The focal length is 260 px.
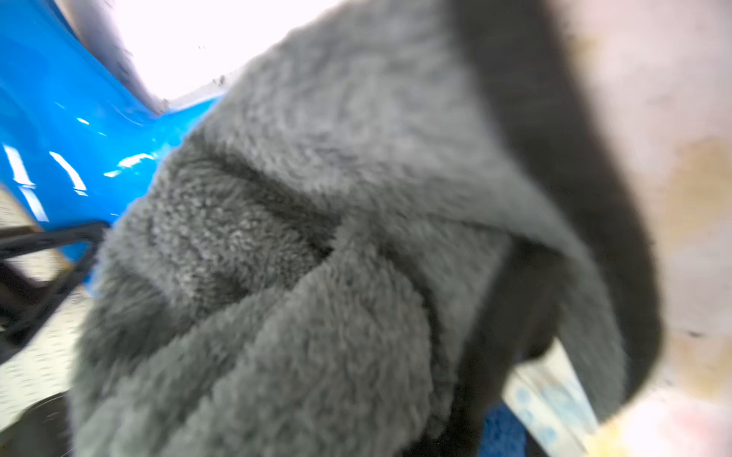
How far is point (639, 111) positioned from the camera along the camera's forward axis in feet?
0.206

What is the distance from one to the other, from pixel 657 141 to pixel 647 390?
0.077m

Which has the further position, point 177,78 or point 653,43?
point 177,78

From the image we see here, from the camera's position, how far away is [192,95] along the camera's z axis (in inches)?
5.53

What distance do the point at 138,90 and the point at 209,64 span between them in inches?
2.75

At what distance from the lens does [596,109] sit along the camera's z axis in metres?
0.068

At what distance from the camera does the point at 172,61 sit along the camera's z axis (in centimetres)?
14.0

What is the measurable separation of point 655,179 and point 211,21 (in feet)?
0.573

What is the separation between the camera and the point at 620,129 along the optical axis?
66mm

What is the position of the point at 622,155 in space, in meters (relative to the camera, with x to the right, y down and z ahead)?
(0.070, -0.018, 0.068)

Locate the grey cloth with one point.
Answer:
[317, 258]

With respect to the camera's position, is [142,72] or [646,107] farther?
[142,72]

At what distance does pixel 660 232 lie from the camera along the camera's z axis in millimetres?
72

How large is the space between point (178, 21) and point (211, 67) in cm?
2.8

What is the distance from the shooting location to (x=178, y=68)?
139 millimetres

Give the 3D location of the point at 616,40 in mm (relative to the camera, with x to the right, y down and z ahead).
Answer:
(61, -41, 61)

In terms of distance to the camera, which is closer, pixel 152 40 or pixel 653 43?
pixel 653 43

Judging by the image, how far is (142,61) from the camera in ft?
0.492
